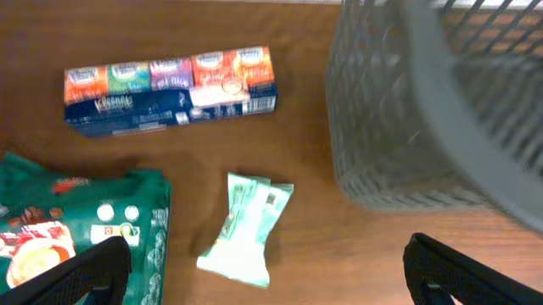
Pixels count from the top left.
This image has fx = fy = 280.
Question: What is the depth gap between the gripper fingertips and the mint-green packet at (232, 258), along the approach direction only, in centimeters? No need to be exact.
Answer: 16cm.

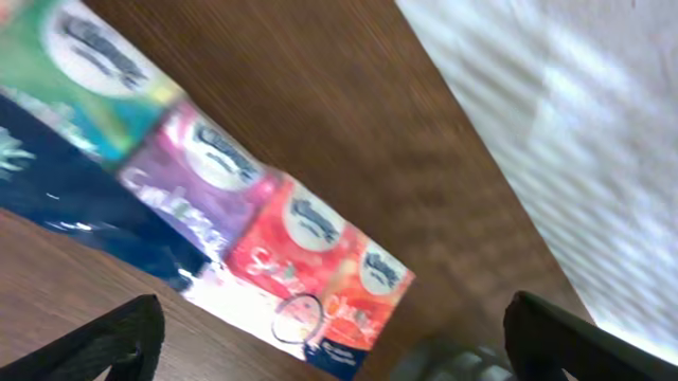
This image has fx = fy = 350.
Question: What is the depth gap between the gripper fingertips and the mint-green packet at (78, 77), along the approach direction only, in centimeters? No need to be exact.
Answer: 5cm.

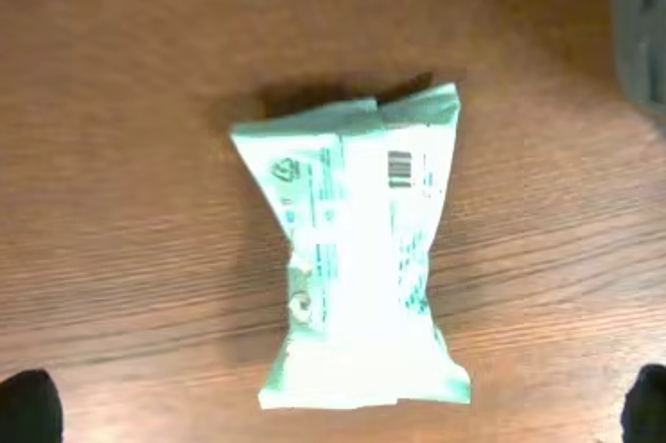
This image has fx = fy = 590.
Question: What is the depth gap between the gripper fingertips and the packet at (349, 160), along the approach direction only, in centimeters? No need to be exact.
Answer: 12cm.

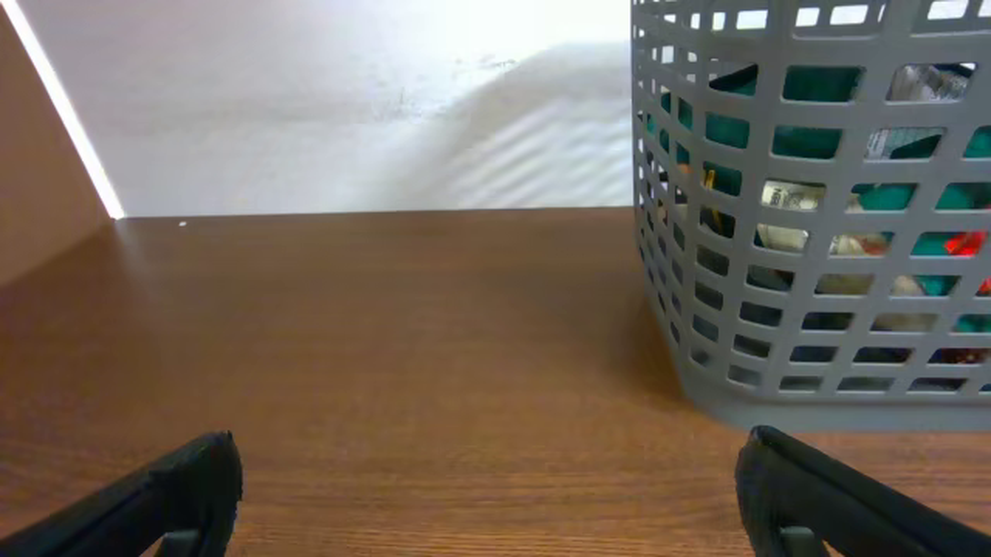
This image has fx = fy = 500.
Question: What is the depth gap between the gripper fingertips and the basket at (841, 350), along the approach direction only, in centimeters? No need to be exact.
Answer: 15cm.

